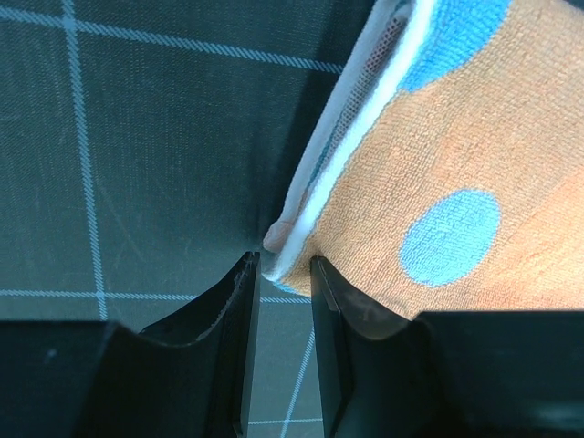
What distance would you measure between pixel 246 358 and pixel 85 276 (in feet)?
0.298

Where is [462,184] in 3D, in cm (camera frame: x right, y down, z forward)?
(6.6, -1.4, 13.9)

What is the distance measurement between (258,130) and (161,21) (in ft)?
0.150

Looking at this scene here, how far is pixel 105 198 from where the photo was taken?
0.447ft

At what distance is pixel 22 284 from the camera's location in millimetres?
150

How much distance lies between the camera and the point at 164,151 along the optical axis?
0.130m

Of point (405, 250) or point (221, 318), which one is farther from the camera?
point (405, 250)

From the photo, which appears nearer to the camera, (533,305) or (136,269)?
(136,269)

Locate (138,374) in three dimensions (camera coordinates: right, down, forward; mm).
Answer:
(-17, 17, 39)

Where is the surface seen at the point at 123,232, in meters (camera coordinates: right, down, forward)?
(-0.069, 0.005, 0.145)

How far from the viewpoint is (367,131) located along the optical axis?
0.124 meters

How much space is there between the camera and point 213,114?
0.126 metres

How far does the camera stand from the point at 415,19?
0.335 ft

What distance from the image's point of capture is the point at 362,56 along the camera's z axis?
0.368 ft

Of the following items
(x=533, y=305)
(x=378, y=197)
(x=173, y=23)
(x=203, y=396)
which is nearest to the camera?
(x=203, y=396)

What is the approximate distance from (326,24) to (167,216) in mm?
92

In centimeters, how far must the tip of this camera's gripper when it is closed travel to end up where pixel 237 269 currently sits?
2.6

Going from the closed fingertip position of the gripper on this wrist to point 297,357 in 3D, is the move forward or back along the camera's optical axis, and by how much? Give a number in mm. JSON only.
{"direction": "forward", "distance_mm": 53}

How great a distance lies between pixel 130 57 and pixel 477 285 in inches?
6.71

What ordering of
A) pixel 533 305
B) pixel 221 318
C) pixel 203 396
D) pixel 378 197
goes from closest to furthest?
pixel 203 396
pixel 221 318
pixel 378 197
pixel 533 305

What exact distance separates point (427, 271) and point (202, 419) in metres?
0.122

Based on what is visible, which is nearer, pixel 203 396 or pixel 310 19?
pixel 203 396

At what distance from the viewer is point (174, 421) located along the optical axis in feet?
0.169

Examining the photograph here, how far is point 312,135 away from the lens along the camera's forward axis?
130 millimetres

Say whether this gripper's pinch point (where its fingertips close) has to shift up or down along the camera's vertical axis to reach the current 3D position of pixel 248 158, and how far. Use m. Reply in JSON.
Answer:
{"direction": "up", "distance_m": 0.042}

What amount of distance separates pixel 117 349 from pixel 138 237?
4.80 inches

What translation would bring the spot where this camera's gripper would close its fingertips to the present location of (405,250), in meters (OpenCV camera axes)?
(0.051, -0.006, 0.001)
